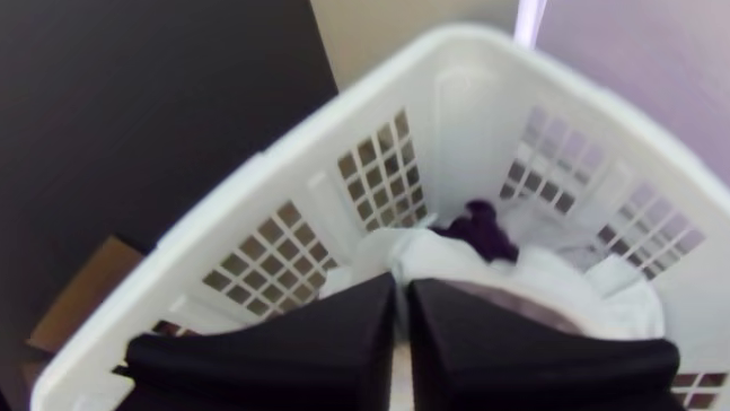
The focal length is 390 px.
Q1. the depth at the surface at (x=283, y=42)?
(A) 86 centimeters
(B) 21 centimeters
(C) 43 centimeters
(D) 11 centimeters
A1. (A) 86 centimeters

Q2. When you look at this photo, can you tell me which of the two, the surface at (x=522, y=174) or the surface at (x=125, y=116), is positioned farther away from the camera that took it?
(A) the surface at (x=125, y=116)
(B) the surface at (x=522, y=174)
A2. (A) the surface at (x=125, y=116)

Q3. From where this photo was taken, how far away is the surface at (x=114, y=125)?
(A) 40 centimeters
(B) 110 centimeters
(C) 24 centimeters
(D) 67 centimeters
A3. (D) 67 centimeters

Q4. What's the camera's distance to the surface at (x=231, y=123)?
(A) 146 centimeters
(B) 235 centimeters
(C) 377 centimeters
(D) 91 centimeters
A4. (D) 91 centimeters

